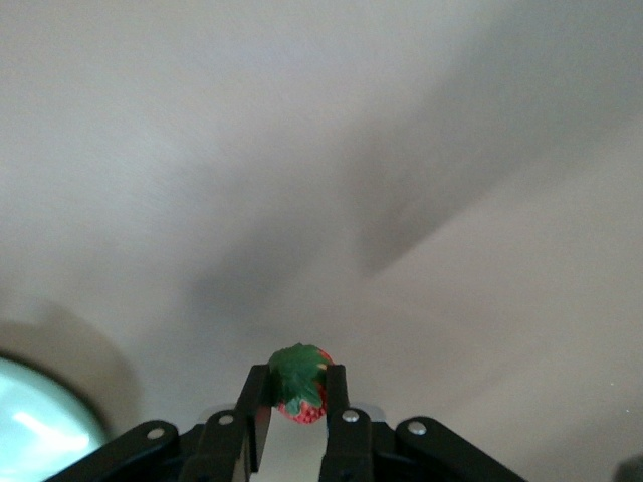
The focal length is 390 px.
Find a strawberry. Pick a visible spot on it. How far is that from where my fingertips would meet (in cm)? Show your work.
Where the fingertips would meet: at (298, 384), depth ≈ 16.4 cm
Strawberry: at (297, 367), depth ≈ 16.0 cm
Forward = object depth − fingertip depth = 16.0 − 16.4 = -0.4 cm
Right of the fingertips ≈ 0.0 cm
Down from the fingertips ≈ -0.8 cm
Total distance = √(forward² + right² + down²) = √((-0.4)² + 0.0² + (-0.8)²) = 0.9 cm
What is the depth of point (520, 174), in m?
0.216
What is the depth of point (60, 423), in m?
0.293
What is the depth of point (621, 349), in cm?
27.1
